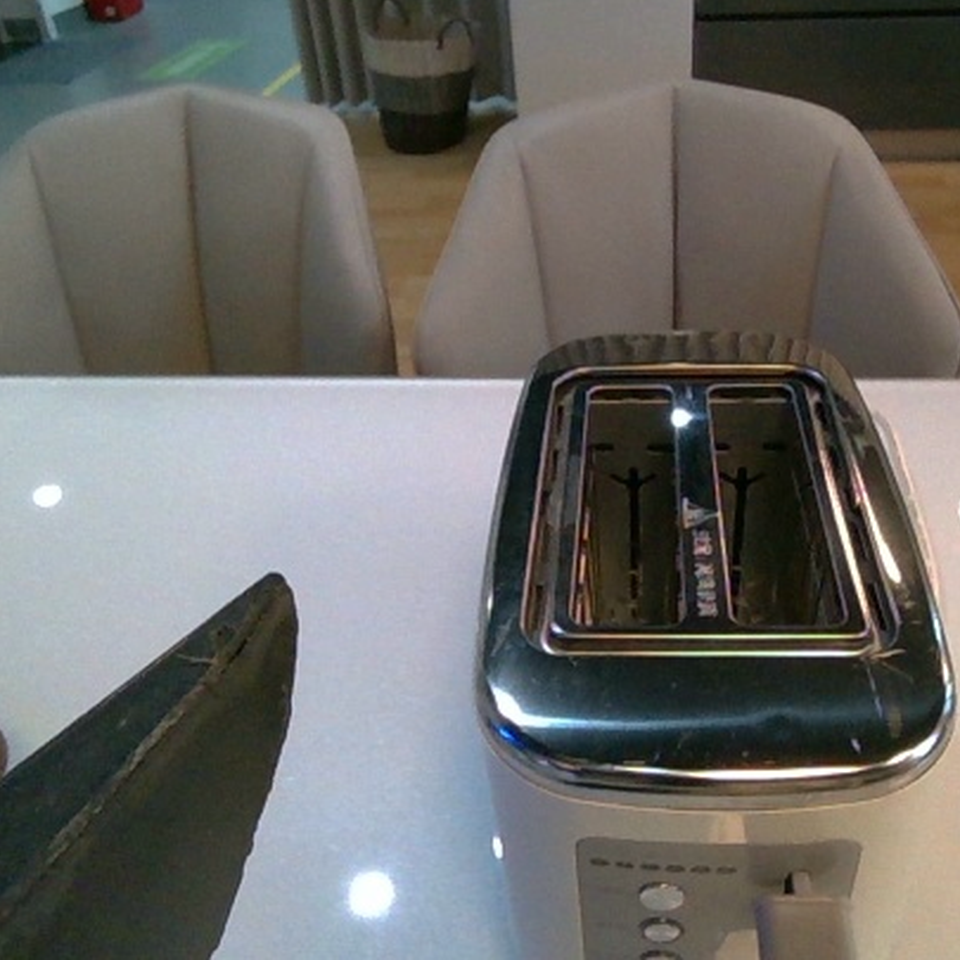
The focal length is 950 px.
[request] please estimate depth for the toaster at column 714, row 641
[reply] 29.5 cm
[request] The gripper needs to line up with the toaster at column 714, row 641; what side-to-side move does that take?
[reply] right 2.6 cm
